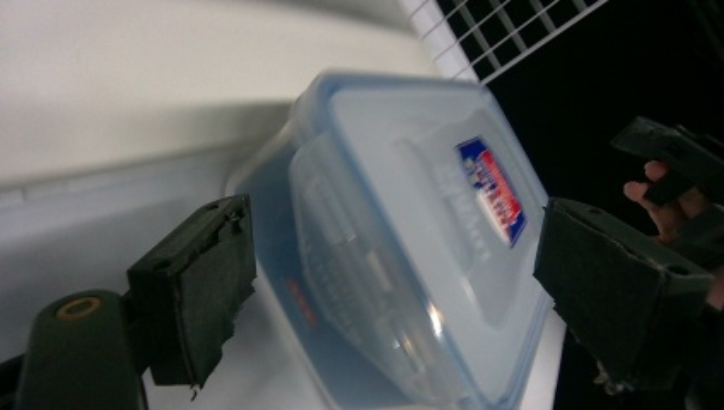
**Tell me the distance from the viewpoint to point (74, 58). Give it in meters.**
The camera is separated from point (74, 58) by 0.116 m.

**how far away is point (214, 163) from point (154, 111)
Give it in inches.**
The segment joining point (154, 111) and point (214, 163) has a length of 1.2 in.

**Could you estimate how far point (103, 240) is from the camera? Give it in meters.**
Point (103, 240) has a depth from the camera of 0.113 m.

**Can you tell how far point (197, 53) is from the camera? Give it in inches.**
Looking through the camera, point (197, 53) is about 6.0 in away.

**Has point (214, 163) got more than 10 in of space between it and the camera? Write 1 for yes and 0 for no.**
0

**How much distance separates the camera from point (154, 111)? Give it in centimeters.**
Looking through the camera, point (154, 111) is about 12.9 cm away.

